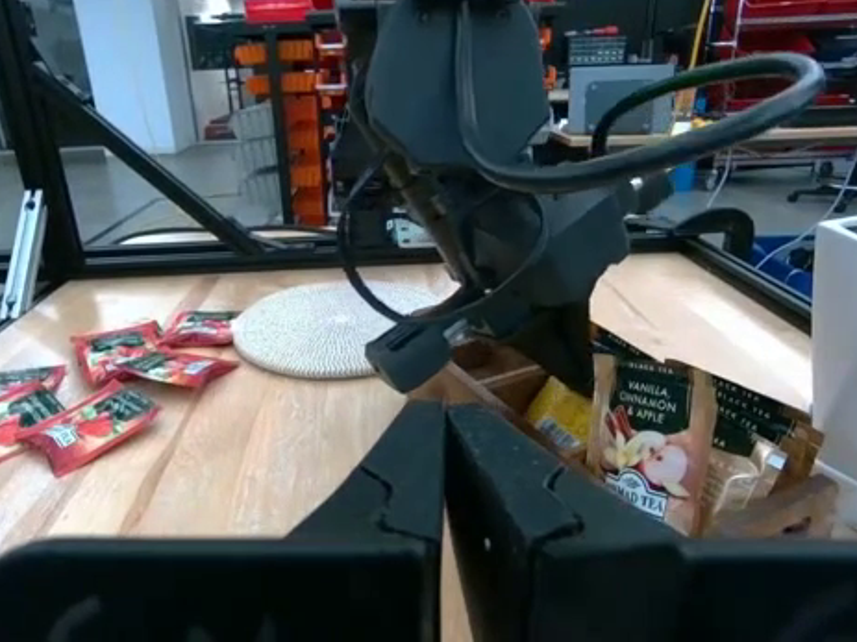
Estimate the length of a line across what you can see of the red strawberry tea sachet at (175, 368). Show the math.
True size ~ 7.6 cm
Edges: (125, 360), (219, 375)
Apparent size = sqrt((219 - 125)**2 + (375 - 360)**2) = 95 px
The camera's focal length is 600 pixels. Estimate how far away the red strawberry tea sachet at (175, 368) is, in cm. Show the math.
Depth = focal length * true size / apparent size = 600 * 7.6 / 95 = 48.0 cm
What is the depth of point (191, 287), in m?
0.67
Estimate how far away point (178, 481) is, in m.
0.36
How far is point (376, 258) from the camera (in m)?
0.72
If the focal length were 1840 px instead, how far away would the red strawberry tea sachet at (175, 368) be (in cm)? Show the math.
Depth = focal length * true size / apparent size = 1840 * 7.6 / 95 = 147.2 cm
